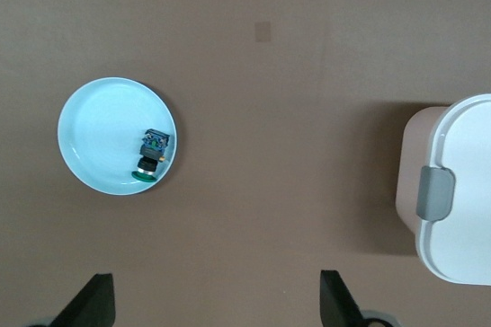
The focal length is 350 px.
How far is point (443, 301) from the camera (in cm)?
59.9
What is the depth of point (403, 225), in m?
0.58
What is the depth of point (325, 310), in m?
0.14
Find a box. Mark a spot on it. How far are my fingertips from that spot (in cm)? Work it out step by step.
Where the fingertips would meet: pixel (219, 277), depth ≈ 16.4 cm
Box: pixel (481, 186), depth ≈ 40.2 cm
Ahead = object depth − fingertip depth = 40.2 − 16.4 = 23.8 cm
Right of the fingertips ≈ 29.0 cm
Down from the fingertips ≈ -1.5 cm
Straight-line distance = √(ahead² + right² + down²) = √(23.8² + 29.0² + (-1.5)²) = 37.5 cm
